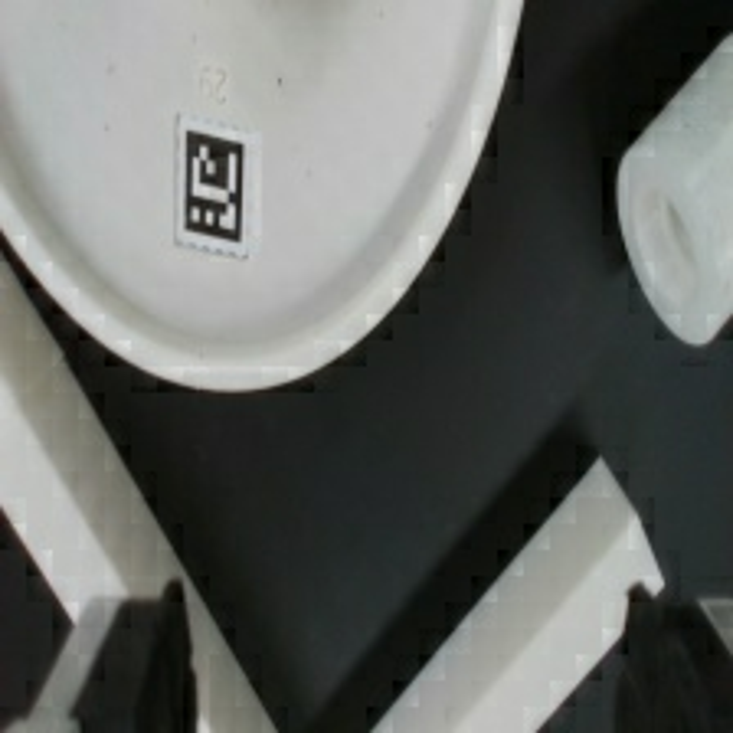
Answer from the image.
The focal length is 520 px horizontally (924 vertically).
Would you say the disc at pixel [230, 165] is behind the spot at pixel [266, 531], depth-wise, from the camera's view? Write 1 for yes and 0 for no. 0
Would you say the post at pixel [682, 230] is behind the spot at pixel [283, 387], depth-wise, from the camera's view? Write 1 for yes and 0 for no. 0
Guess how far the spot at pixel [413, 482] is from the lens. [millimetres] Approx. 210 mm.
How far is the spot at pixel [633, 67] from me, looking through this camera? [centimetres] Approx. 18.6 cm.
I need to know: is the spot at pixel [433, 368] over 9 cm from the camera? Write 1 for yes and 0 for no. 1
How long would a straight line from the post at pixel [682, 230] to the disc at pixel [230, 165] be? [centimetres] Approx. 15.3 cm.
